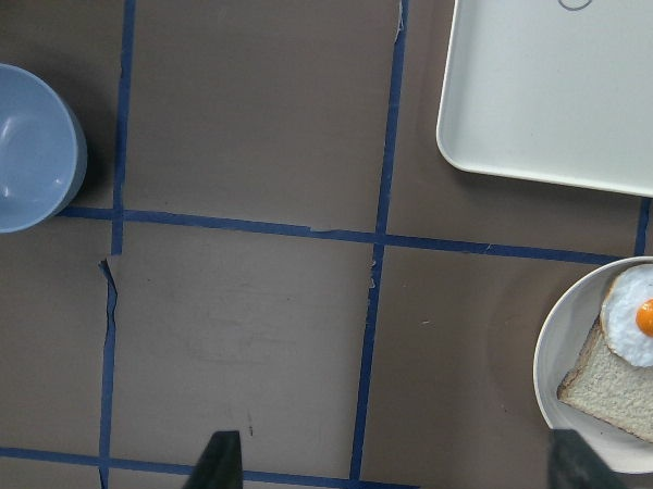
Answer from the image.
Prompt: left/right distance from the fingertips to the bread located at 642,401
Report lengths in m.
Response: 0.251 meters right.

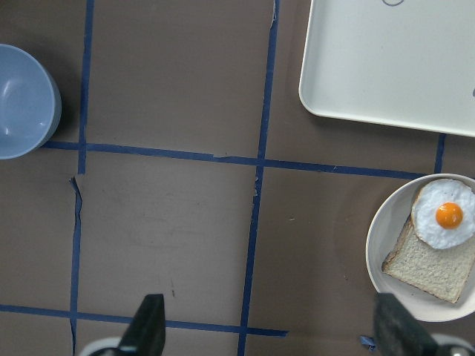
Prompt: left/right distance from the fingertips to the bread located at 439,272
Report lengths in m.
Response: 0.253 meters right.

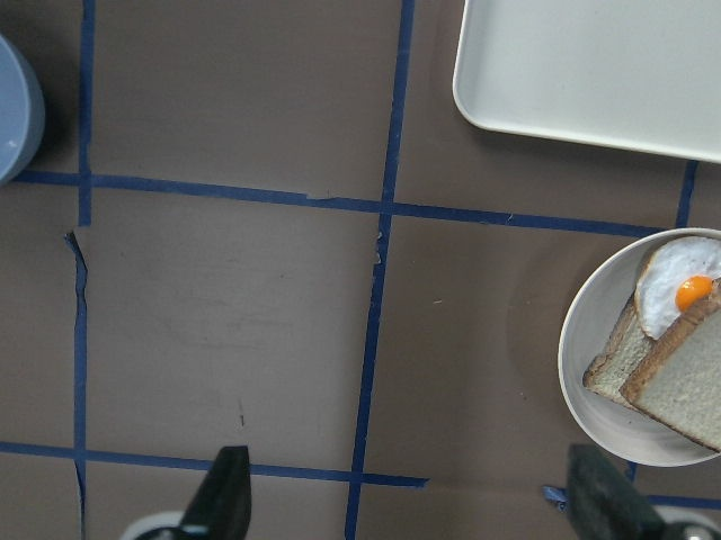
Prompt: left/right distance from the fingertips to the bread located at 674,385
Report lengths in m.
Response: 0.227 meters right.

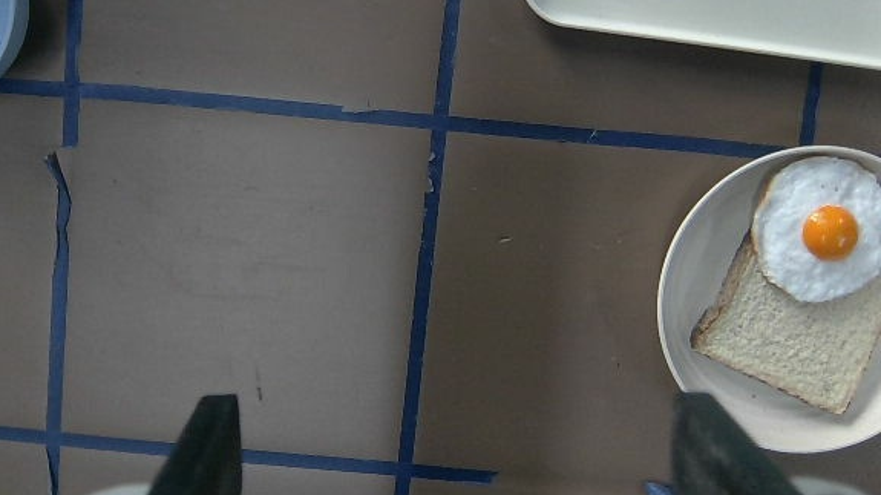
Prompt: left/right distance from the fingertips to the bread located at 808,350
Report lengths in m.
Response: 0.253 meters right.

